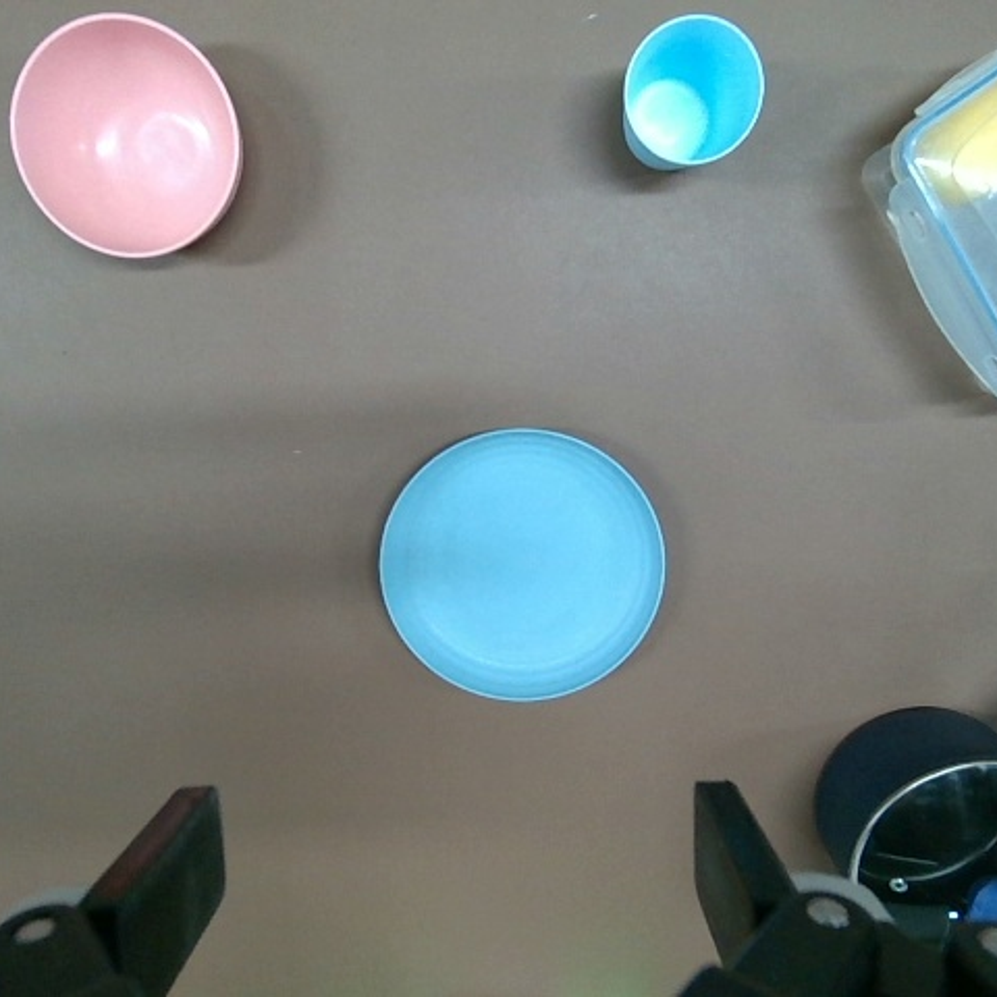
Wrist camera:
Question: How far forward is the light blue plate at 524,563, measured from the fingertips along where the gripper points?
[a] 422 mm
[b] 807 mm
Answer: [a] 422 mm

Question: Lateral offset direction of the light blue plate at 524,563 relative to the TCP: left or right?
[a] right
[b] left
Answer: [a] right

